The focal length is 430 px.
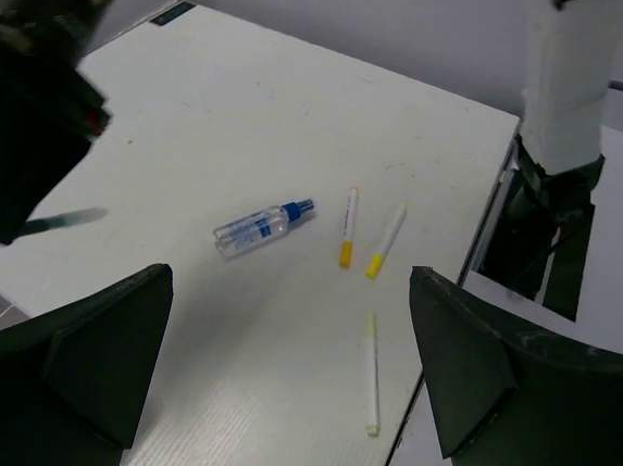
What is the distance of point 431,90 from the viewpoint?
2.406ft

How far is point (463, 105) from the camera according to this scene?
0.714 meters

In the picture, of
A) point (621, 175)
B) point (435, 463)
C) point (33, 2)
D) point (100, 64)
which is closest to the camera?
point (33, 2)

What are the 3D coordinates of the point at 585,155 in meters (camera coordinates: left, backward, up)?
(-0.270, -0.421, 0.076)

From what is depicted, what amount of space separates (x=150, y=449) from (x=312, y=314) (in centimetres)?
19.9

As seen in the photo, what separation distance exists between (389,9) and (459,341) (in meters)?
0.763

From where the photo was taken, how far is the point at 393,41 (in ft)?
2.533

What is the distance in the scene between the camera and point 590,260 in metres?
0.540

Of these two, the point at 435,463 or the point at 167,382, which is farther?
the point at 167,382

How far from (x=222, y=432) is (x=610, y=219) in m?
0.563

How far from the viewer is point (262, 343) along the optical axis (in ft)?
1.454

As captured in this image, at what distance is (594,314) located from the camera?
0.494 metres

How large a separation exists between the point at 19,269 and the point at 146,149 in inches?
8.88

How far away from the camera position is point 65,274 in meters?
0.471

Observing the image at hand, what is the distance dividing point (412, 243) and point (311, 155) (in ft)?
0.639

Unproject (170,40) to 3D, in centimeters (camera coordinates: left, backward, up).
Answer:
(26.0, -77.0, 35.4)

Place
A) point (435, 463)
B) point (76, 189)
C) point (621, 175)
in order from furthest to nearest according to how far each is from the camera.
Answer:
point (621, 175)
point (76, 189)
point (435, 463)

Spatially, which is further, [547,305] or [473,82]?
[473,82]

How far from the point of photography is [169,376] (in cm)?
41.6

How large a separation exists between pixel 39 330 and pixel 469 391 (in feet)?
0.304

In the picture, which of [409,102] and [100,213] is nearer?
[100,213]

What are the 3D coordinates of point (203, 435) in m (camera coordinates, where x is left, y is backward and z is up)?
(0.098, -0.387, -0.184)

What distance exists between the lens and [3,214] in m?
0.233
